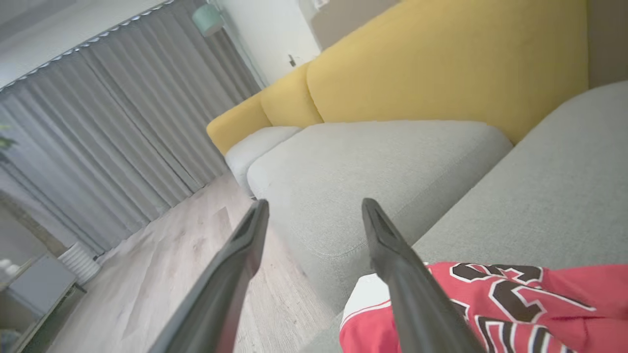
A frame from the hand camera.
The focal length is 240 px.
Compare the depth of the surface at [117, 314] and the surface at [503, 214]. Which is farther?
the surface at [117, 314]
Which is the far one, the surface at [409, 281] or the surface at [127, 121]?
the surface at [127, 121]
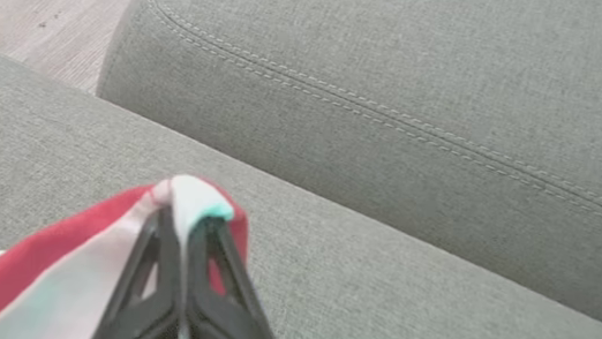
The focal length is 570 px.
Compare the depth of the surface at [6, 201] and the surface at [450, 88]. Which is farther?
the surface at [450, 88]
Which is the far one, the surface at [544, 87] or the surface at [460, 284]?
the surface at [544, 87]
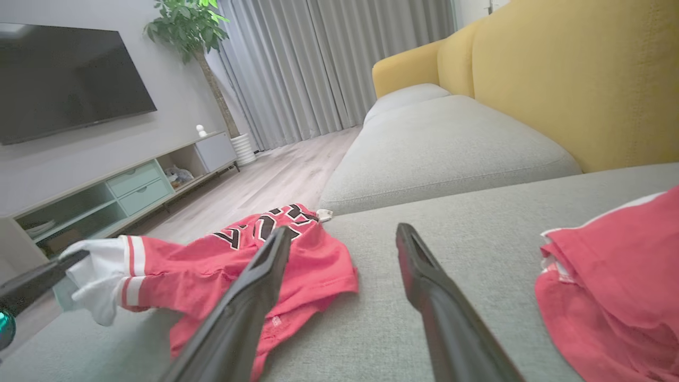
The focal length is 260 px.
Compare the depth of the surface at [525, 31] and the surface at [568, 236]. Which is farther?
the surface at [525, 31]
Which is the far one, the surface at [558, 330] or the surface at [599, 358]?
the surface at [558, 330]
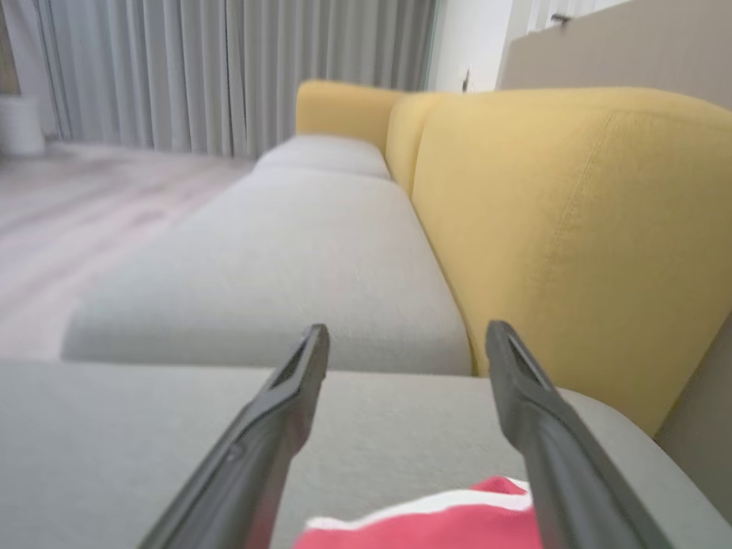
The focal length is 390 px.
Compare the depth of the surface at [193, 457] and the surface at [531, 226]. Which is farther?
the surface at [531, 226]
Which is the far one, the surface at [268, 328] or the surface at [561, 29]?
the surface at [561, 29]
